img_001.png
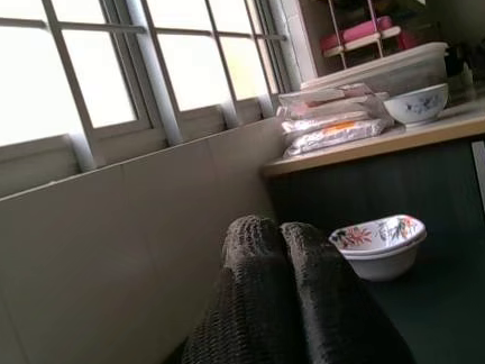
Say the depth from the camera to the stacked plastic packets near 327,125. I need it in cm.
About 90.7 cm
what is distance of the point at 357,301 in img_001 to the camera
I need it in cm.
About 6.7 cm
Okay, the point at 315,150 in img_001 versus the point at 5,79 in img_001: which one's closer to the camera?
The point at 5,79 in img_001
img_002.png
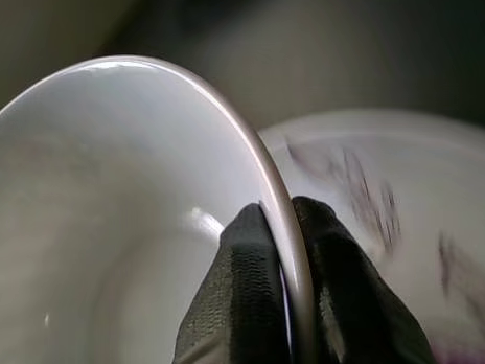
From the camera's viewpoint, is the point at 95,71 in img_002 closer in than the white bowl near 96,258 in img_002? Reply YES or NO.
YES
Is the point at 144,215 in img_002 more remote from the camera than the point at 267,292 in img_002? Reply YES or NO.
YES
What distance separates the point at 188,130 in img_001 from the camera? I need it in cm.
About 86.7 cm
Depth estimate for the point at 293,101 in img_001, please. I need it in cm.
About 95.7 cm
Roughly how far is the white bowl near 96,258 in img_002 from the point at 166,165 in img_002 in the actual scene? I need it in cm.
About 5.1 cm
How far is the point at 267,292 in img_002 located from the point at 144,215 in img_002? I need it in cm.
About 9.4 cm
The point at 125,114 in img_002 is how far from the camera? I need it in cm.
About 12.5 cm
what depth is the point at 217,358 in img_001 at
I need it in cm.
About 6.1 cm
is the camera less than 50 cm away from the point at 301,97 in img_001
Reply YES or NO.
NO
